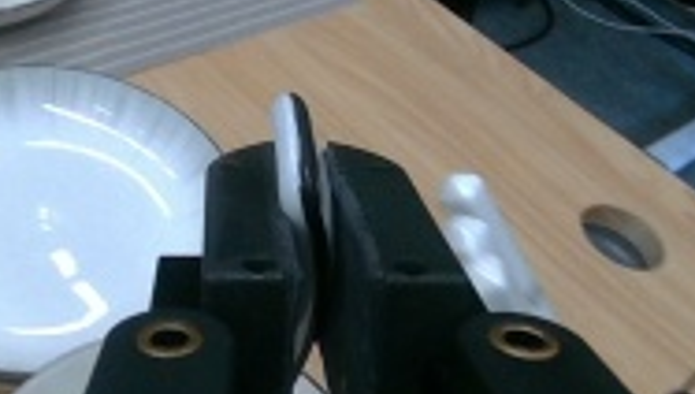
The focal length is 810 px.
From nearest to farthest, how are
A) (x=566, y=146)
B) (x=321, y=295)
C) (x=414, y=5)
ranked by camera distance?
(x=321, y=295)
(x=566, y=146)
(x=414, y=5)

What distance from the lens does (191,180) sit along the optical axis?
15.24 inches

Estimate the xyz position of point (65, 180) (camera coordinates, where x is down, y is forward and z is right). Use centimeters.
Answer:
(-0.8, 38.0, -13.9)

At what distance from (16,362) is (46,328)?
2.2cm

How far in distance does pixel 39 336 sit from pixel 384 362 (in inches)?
10.81

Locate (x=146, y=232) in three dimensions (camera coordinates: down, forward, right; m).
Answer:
(0.017, 0.372, -0.095)

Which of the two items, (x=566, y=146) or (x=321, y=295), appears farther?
(x=566, y=146)

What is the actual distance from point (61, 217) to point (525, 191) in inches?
10.72

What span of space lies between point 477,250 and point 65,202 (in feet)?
0.957

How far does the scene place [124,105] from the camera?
0.399 meters

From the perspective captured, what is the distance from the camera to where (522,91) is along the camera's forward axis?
0.575m

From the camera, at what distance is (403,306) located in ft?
0.254

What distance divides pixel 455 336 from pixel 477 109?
1.576ft

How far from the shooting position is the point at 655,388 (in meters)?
0.420

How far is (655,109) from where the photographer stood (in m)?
1.826

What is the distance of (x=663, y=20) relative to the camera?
6.870 feet

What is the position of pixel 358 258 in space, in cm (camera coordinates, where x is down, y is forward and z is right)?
(0.6, 8.3, 0.1)

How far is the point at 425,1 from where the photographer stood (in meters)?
0.624

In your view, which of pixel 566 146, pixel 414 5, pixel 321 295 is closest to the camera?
pixel 321 295

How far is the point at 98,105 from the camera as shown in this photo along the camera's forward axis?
1.308 ft

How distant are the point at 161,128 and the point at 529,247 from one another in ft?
0.694

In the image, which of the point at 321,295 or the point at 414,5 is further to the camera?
the point at 414,5
